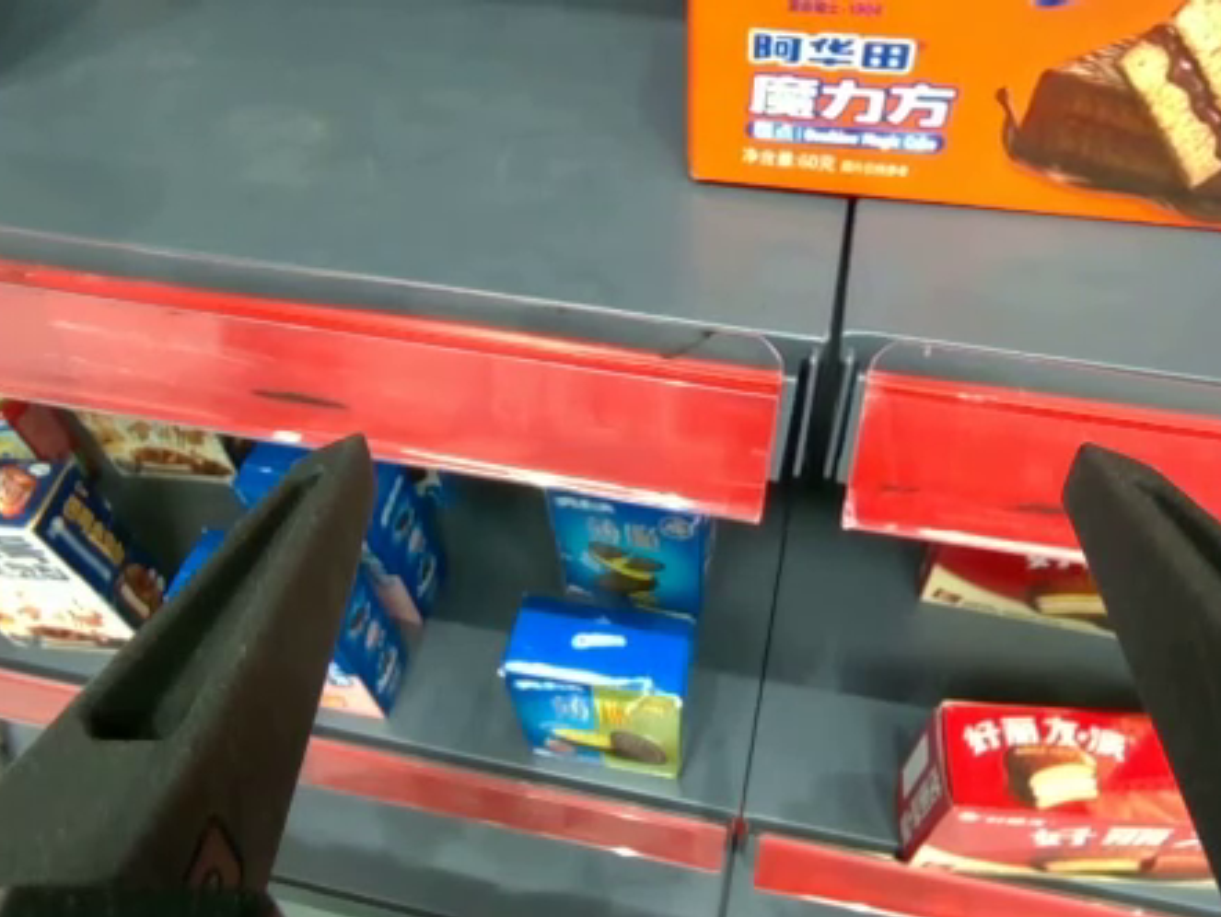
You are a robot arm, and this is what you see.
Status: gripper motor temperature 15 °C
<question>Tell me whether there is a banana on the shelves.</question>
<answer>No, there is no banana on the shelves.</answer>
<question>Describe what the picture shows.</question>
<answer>Two dark gripper fingers reach toward grey store shelves with red edge strips, holding colourful boxes of packaged snacks.</answer>
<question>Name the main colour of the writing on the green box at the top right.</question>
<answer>That box is orange; its largest writing is white.</answer>
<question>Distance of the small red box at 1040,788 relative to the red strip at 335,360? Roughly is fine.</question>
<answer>approx. 39 cm</answer>
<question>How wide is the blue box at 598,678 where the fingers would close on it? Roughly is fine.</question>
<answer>approx. 10 cm</answer>
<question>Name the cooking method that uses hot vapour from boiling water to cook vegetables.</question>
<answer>Steaming</answer>
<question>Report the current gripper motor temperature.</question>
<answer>The gripper motor temperature is 15 °C.</answer>
